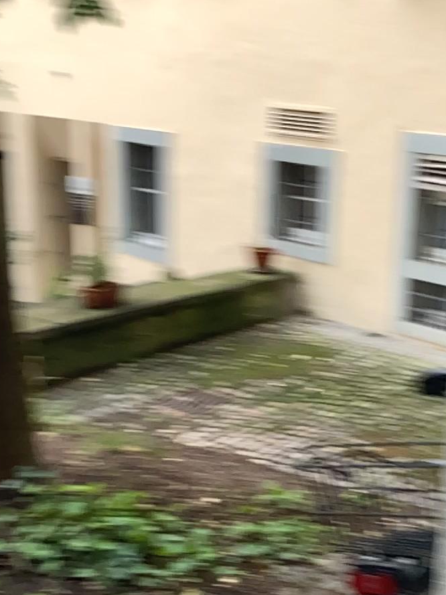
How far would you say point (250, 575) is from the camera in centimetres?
388

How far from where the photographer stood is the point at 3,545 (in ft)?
12.8

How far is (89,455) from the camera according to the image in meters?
4.86

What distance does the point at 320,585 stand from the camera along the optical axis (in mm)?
3846
